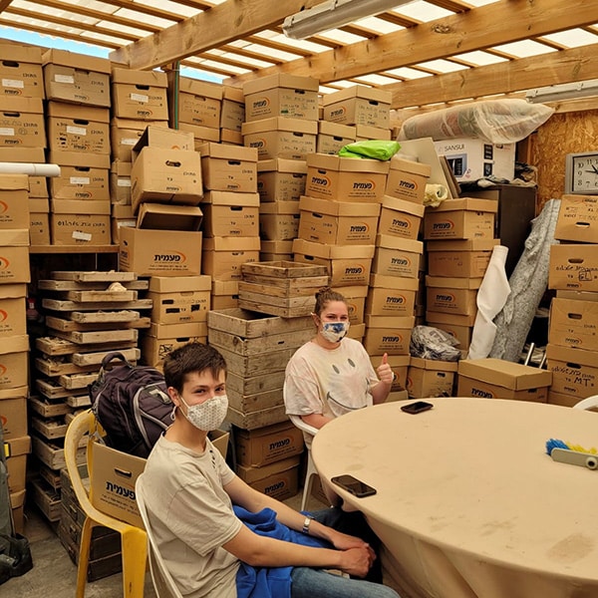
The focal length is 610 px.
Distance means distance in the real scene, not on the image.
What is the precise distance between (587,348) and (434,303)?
1.29 metres

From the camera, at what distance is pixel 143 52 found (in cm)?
506

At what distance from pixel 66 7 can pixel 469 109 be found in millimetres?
3412

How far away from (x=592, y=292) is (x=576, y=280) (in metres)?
0.12

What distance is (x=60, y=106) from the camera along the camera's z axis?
12.6ft

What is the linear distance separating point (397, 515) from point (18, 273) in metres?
2.39

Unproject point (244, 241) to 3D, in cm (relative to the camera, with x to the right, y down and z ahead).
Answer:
(-36, -38, 402)

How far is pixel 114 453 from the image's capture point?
2.28 meters

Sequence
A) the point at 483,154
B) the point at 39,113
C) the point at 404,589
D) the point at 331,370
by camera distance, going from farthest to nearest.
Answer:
the point at 483,154 → the point at 39,113 → the point at 331,370 → the point at 404,589

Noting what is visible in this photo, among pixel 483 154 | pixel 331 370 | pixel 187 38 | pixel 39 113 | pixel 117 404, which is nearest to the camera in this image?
pixel 117 404

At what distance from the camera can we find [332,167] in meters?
4.00

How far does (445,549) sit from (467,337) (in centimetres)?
336

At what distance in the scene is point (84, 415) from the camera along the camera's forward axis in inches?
96.6

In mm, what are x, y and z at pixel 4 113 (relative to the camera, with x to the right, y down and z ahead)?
(-1790, -1130, 3688)

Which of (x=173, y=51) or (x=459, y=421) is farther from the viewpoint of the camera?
(x=173, y=51)

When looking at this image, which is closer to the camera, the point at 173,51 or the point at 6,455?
the point at 6,455

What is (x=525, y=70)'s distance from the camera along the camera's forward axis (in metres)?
5.33

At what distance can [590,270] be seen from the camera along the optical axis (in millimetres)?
3814

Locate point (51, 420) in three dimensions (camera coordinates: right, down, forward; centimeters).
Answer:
(-134, 66, 329)

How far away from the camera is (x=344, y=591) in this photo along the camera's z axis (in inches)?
64.6

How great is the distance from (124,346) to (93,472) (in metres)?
1.15

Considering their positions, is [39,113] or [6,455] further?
[39,113]

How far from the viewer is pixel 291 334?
11.5ft
